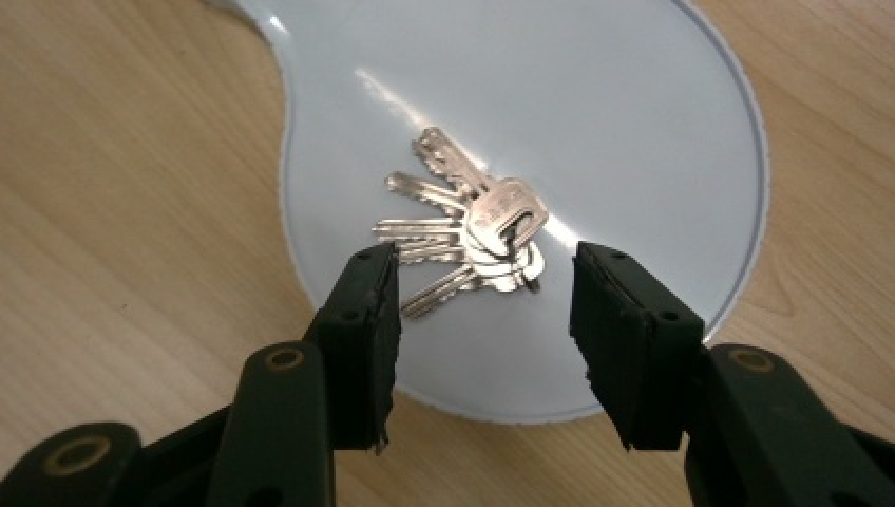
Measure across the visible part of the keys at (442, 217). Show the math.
Physical size ≈ 5.8 cm
Endpoints: (377, 232), (536, 197)
Size in pixels = sqrt((536 - 377)^2 + (232 - 197)^2) = 163 px
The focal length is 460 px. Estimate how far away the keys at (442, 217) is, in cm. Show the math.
Distance = focal length * physical size / size in pixels = 460 * 5.8 / 163 = 16.4 cm
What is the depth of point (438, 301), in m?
0.162
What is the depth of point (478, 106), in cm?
16.7
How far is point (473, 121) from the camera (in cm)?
16.7
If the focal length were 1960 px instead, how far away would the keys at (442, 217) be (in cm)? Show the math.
Distance = focal length * physical size / size in pixels = 1960 * 5.8 / 163 = 69.7 cm
